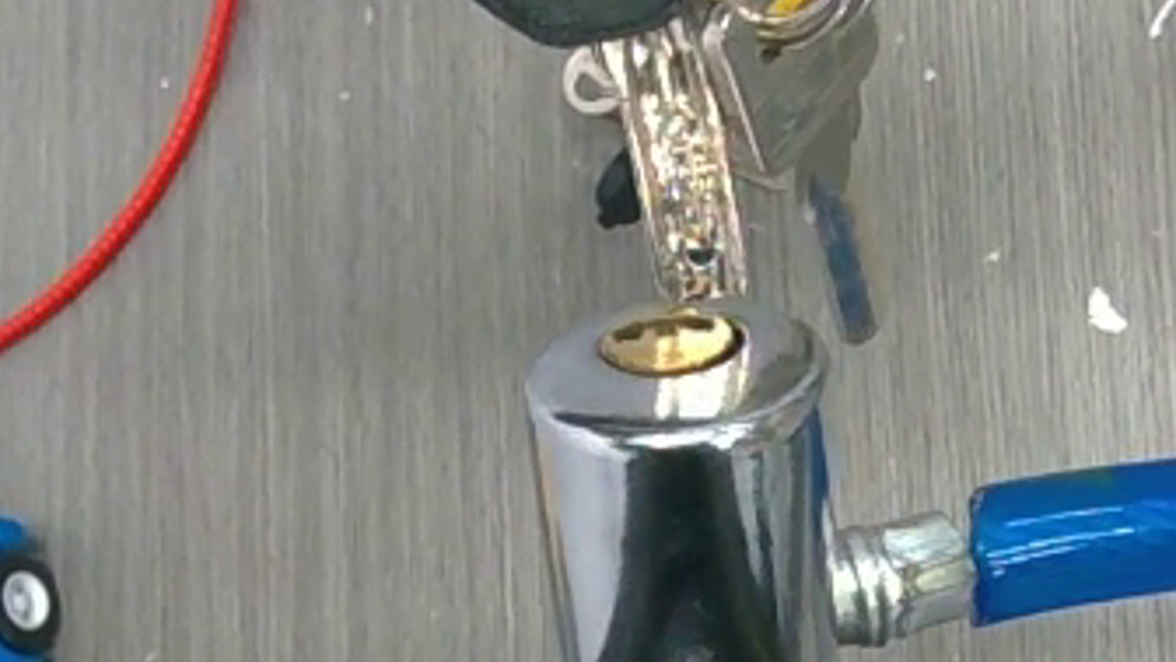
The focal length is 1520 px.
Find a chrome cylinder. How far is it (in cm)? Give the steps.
Pixel: (673, 394)
Endpoints: (565, 634), (831, 621)
Span in pixels = sqrt((831 - 565)**2 + (634 - 621)**2) = 266 px
True span ~ 2.2 cm
Distance from the camera = focal length * true span / span in pixels = 1520 * 2.2 / 266 = 12.6 cm
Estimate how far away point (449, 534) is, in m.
0.369
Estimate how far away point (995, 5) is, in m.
0.336
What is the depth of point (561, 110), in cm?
36.9
